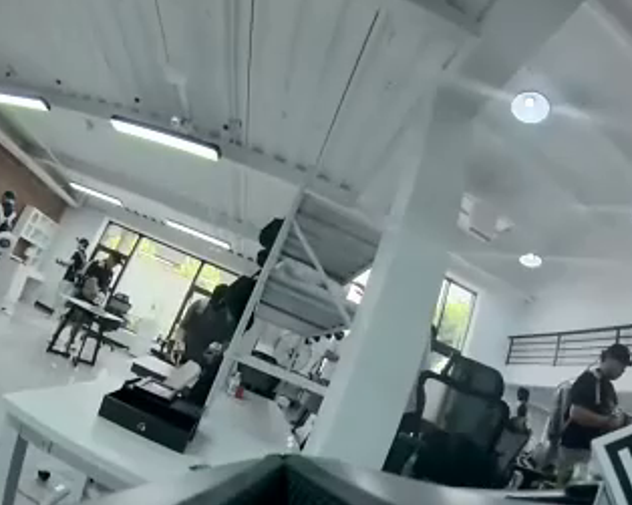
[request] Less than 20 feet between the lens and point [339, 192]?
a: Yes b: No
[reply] a
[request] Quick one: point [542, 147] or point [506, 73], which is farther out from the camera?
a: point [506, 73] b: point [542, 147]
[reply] b
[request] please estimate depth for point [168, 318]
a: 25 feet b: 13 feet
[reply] b
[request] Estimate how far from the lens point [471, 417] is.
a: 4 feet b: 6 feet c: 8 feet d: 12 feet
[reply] a
